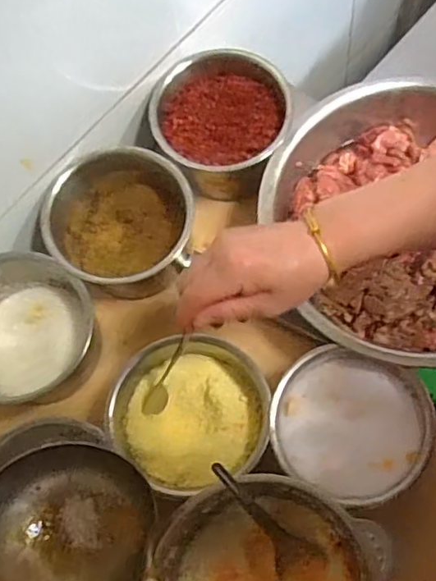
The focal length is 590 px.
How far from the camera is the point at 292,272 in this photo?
1.302ft

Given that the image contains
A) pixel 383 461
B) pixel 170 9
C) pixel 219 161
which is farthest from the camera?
pixel 170 9

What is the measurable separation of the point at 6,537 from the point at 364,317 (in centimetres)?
34.5

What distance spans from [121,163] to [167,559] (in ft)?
1.246

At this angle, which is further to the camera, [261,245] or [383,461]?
[383,461]

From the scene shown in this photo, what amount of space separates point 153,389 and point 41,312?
0.146 m

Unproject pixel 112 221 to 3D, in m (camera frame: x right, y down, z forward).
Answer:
(-0.104, -0.067, 0.619)

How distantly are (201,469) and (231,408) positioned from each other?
0.193 feet

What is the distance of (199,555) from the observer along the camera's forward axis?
488mm

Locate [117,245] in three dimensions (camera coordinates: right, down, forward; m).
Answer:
(-0.098, -0.042, 0.610)

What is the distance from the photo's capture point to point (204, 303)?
1.302 feet

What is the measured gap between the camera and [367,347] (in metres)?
0.488

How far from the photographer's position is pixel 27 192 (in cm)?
55.0

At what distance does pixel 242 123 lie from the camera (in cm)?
60.5

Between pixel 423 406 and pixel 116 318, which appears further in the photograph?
pixel 116 318

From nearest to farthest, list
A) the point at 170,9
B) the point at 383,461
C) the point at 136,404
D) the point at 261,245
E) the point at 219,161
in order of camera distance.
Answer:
the point at 261,245
the point at 383,461
the point at 136,404
the point at 219,161
the point at 170,9

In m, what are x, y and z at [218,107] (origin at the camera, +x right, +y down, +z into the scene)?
(0.004, -0.184, 0.618)

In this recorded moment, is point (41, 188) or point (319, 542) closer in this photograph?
point (319, 542)

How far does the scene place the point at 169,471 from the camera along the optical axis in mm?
499

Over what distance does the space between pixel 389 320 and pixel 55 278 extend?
0.320 meters

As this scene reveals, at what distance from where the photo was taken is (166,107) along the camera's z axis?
62.1cm

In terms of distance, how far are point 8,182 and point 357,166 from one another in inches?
12.84

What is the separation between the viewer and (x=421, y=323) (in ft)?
1.743
